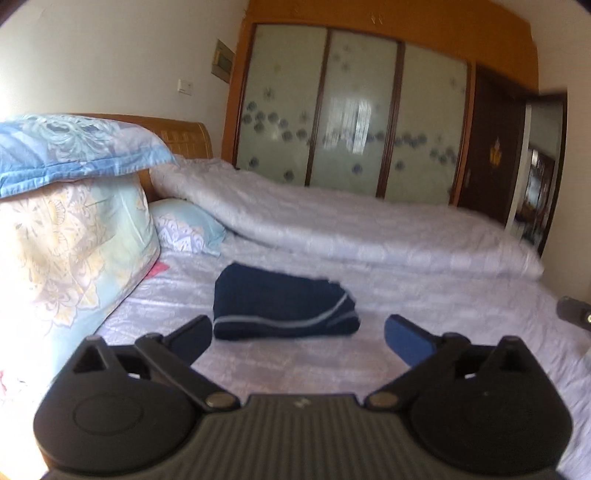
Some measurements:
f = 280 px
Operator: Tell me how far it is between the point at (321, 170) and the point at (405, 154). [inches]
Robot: 28.8 inches
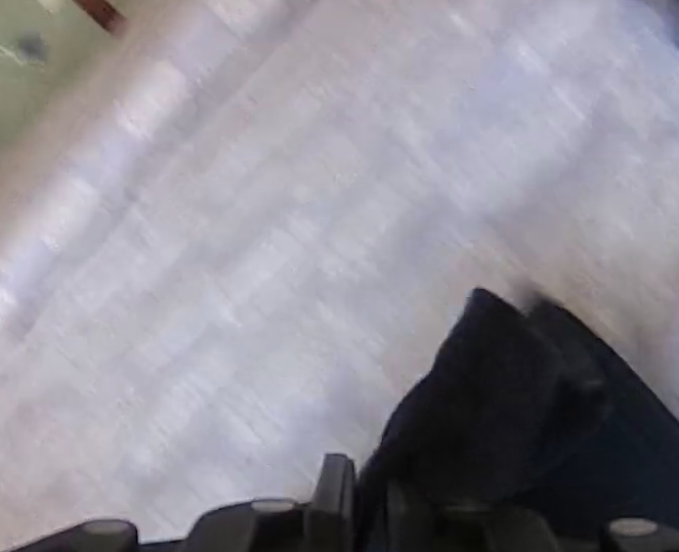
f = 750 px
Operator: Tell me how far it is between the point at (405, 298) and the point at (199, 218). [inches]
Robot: 15.4 inches
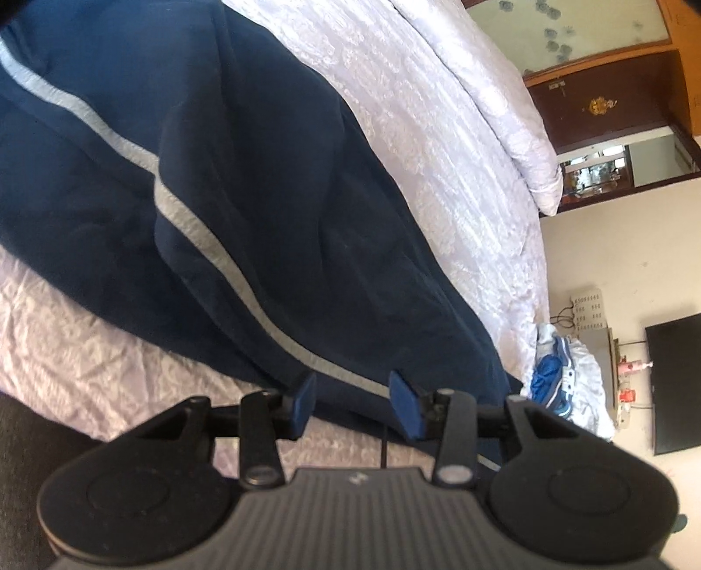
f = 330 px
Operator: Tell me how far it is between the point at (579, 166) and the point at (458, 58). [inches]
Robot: 104.7 inches
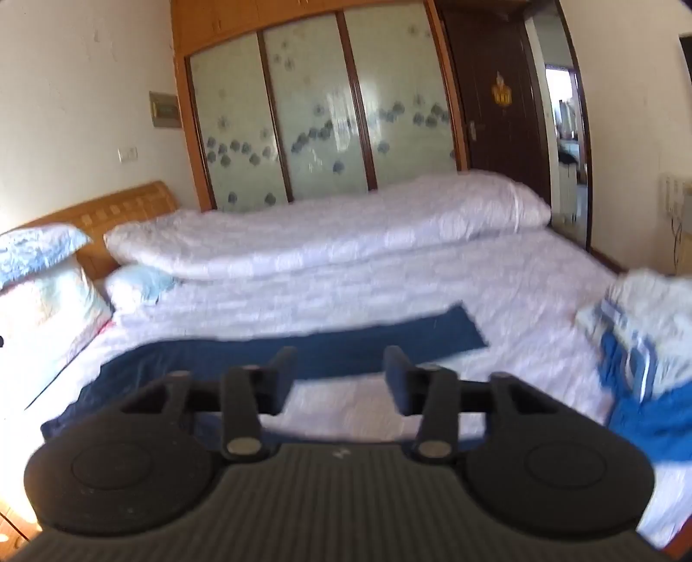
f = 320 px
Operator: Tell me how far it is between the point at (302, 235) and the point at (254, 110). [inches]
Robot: 60.5 inches
